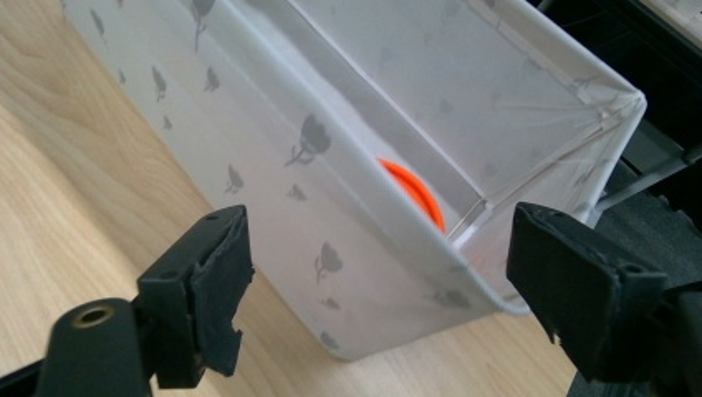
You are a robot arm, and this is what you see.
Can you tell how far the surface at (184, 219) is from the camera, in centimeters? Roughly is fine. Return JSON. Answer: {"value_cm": 31}
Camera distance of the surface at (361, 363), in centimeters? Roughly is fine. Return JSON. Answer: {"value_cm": 30}
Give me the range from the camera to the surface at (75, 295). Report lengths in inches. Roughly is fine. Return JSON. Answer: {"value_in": 10}
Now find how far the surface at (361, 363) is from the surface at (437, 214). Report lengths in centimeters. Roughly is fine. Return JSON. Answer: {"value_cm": 16}
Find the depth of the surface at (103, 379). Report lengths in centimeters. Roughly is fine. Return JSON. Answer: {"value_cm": 5}
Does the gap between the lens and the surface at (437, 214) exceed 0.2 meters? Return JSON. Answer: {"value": true}
